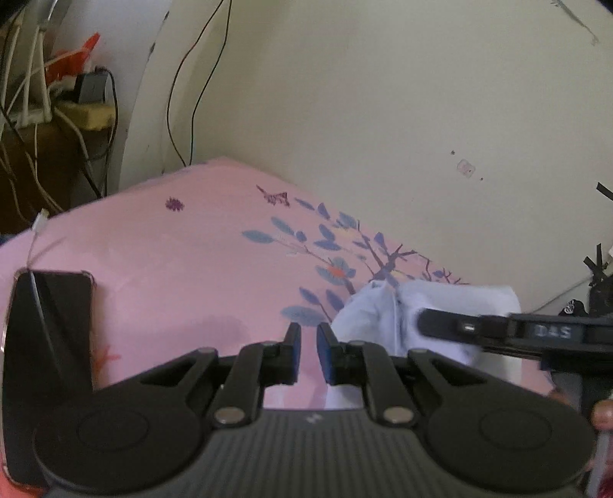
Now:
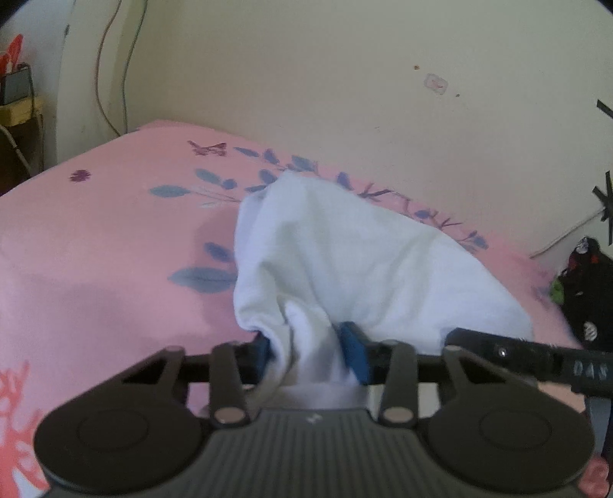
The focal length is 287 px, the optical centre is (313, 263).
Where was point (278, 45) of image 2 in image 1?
[343, 114]
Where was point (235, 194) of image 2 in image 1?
[307, 246]
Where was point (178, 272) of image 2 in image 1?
[286, 309]
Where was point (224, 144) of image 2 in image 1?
[286, 194]
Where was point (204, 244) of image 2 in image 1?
[298, 288]
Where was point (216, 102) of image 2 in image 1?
[280, 153]
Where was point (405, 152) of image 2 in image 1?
[432, 222]
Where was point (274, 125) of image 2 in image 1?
[328, 184]
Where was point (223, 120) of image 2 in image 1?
[283, 170]
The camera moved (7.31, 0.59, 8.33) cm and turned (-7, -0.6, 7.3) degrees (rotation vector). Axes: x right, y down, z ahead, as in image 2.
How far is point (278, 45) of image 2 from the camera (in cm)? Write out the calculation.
Match in image 1: (343, 114)
Lens distortion: too large to triangulate
Depth: about 33.6 cm
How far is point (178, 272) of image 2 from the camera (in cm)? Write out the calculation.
Match in image 1: (286, 309)
Lens distortion: too large to triangulate
Depth: about 18.1 cm
